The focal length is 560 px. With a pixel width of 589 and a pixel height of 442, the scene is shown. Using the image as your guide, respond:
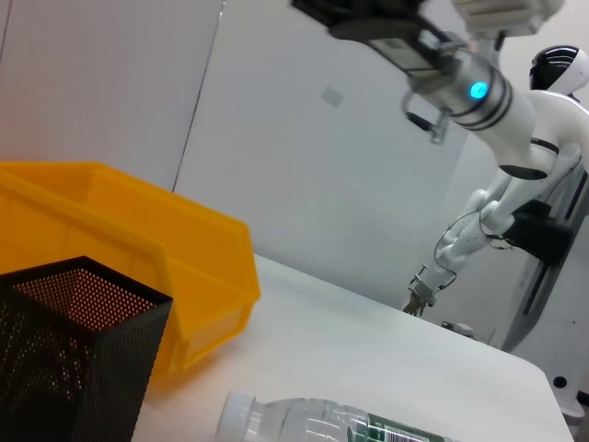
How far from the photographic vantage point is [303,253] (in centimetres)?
88.9

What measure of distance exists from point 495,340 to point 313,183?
1.608m

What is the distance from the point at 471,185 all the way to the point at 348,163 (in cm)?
177.1

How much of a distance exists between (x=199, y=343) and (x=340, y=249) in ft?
1.527

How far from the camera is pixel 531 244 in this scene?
6.368 feet

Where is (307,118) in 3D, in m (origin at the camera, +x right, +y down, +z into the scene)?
(0.030, -0.159, 0.851)

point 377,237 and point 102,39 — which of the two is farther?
point 377,237

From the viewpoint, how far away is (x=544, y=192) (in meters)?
1.934

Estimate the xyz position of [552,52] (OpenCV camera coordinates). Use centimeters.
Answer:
(89.8, -58.3, 192.4)

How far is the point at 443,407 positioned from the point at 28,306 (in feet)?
1.394

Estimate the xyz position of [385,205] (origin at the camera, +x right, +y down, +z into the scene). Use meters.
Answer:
(0.147, -0.027, 0.853)

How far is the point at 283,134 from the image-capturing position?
86.2 cm

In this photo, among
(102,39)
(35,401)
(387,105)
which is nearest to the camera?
(35,401)

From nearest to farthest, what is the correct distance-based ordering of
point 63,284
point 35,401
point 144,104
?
point 35,401
point 63,284
point 144,104

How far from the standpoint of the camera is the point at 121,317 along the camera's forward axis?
35.5cm

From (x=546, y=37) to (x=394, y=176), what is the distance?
1842mm

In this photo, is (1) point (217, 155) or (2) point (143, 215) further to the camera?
(1) point (217, 155)

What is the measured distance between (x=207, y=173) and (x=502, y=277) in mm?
1883

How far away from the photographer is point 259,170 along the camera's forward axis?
0.879m

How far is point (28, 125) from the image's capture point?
1.772ft

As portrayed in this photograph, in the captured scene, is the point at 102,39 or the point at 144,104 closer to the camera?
the point at 102,39

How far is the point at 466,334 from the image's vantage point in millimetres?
2238

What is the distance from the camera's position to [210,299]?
0.536 m
